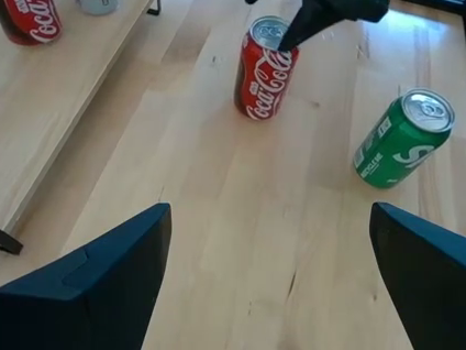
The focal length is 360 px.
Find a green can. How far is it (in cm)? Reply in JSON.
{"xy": [410, 131], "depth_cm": 34.8}
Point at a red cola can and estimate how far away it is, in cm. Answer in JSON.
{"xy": [266, 65], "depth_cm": 39.0}
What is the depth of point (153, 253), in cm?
8.9
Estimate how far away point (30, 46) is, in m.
0.44
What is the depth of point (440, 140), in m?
0.35
